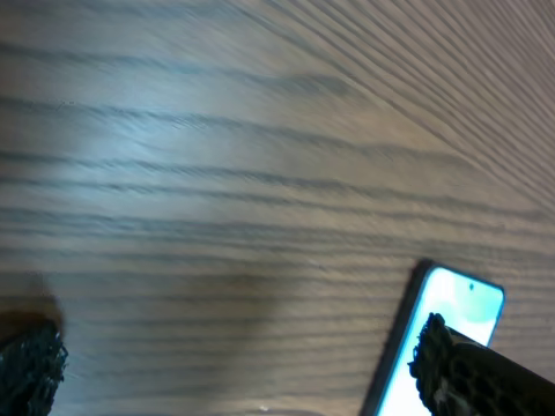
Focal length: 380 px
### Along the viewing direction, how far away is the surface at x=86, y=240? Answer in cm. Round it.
9 cm

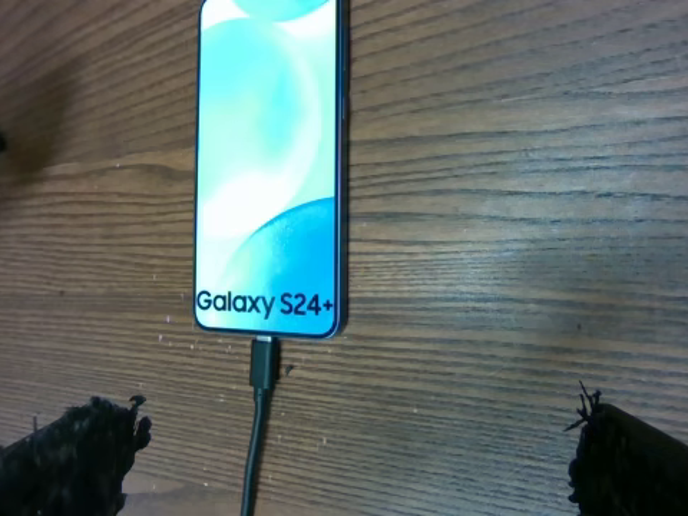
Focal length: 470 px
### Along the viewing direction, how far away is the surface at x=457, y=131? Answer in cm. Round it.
18 cm

